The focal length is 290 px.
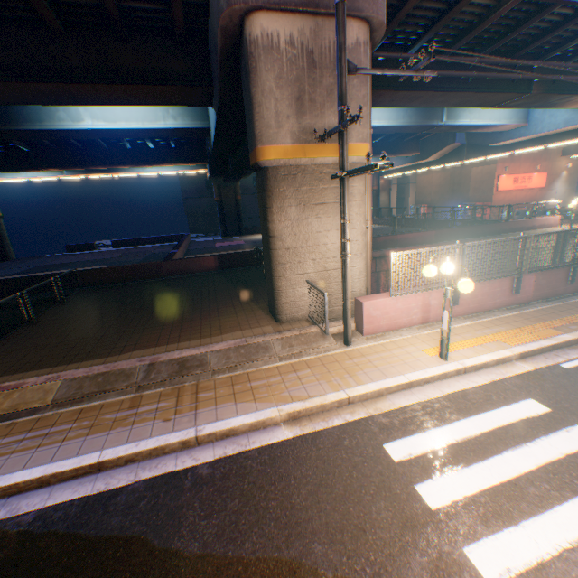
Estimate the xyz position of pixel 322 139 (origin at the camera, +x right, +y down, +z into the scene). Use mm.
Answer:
(787, -3475, 6719)

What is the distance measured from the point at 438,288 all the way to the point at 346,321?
2.85m

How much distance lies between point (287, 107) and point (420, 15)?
23.2 ft

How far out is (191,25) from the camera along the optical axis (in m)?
9.39

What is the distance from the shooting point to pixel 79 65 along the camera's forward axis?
9.17m

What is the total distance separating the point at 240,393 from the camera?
233 inches

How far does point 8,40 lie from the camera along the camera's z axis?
8.60 meters

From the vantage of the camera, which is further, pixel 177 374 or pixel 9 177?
pixel 9 177

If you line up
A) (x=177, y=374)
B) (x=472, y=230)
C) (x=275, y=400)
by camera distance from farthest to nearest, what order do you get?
(x=472, y=230)
(x=177, y=374)
(x=275, y=400)

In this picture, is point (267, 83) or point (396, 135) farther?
point (396, 135)

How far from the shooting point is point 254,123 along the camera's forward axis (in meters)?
7.35

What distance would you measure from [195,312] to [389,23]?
39.2 ft

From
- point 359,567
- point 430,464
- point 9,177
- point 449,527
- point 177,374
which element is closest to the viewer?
point 359,567

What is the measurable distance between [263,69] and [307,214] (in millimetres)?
3572

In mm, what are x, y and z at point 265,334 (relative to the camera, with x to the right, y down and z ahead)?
(-635, 1258, 7973)

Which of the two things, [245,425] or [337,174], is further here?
[337,174]

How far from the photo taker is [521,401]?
5387 millimetres

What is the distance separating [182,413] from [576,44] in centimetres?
2093

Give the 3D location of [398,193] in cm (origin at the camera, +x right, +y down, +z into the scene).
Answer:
(2257, -1960, 5944)

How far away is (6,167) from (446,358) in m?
31.5

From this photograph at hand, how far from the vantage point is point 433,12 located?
995 centimetres

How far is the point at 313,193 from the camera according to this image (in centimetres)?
805

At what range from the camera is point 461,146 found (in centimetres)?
2764
